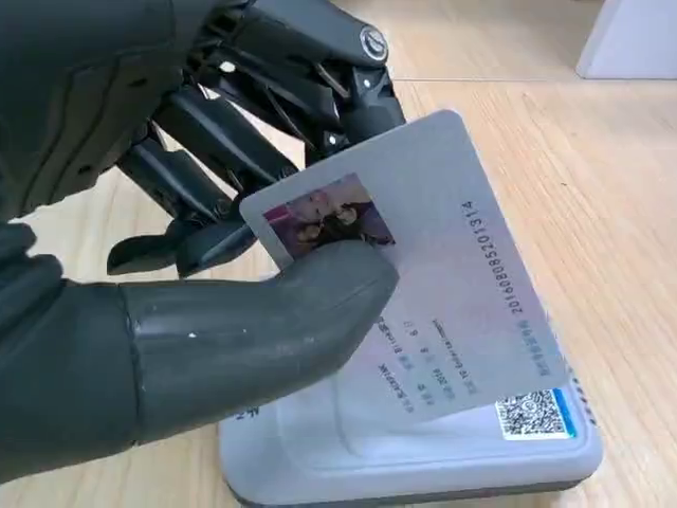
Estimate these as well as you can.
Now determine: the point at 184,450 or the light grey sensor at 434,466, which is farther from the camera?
point at 184,450

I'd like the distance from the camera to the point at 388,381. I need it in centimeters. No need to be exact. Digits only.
14

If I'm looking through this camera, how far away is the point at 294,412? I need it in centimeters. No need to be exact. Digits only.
15

